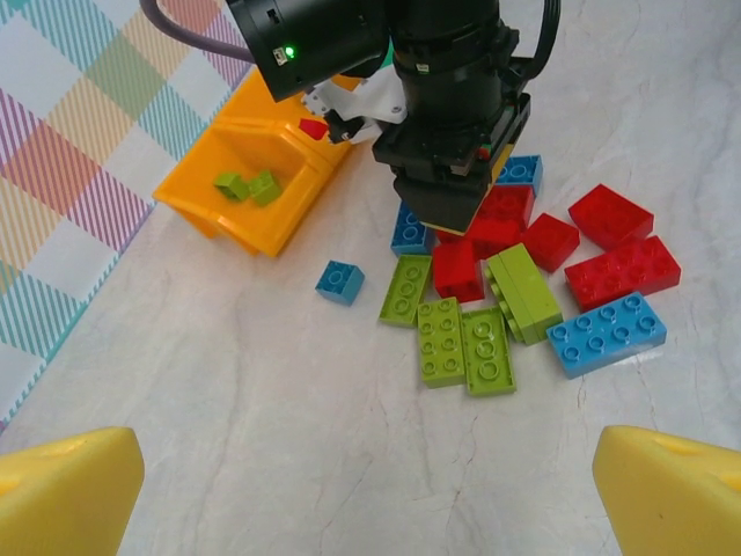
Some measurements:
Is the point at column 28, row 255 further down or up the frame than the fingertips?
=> In the frame, the point at column 28, row 255 appears further up.
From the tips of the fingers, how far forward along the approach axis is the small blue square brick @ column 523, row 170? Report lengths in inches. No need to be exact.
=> Still 12 inches.
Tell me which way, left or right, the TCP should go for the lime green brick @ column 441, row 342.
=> I'm going with right.
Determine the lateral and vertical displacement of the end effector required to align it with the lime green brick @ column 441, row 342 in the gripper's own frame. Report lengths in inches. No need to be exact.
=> The gripper should go 2 inches to the right and 5 inches down.
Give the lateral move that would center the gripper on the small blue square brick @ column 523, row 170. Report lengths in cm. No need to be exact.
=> 13 centimeters to the right, roughly.
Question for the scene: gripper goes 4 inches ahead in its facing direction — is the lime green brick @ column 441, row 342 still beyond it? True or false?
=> true
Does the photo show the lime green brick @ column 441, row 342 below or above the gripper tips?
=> The lime green brick @ column 441, row 342 appears above the gripper tips in the photo.
